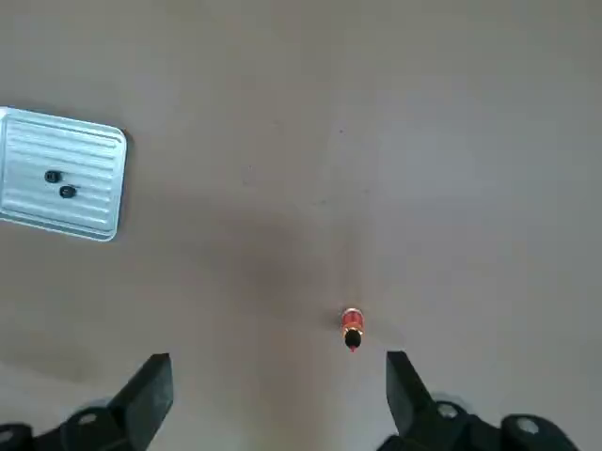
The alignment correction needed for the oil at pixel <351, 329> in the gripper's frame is 7.9 centimeters to the right and 13.9 centimeters down.
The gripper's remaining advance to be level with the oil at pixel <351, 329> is 36.6 centimeters.
